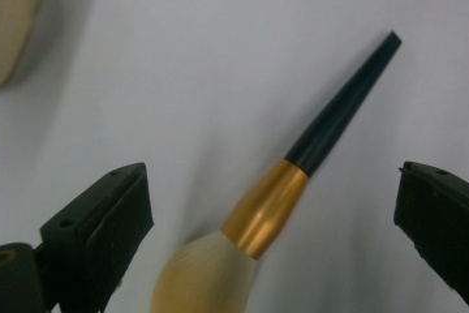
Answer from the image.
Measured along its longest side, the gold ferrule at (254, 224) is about 4.6cm.
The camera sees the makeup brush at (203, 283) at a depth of 11.7cm.
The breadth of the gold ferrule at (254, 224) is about 2.2cm.
